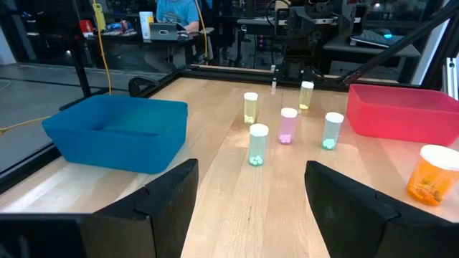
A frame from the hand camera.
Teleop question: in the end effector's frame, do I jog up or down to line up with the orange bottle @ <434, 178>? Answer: down
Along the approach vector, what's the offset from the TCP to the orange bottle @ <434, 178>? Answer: 15.0 centimetres
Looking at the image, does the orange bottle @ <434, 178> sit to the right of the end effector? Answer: yes
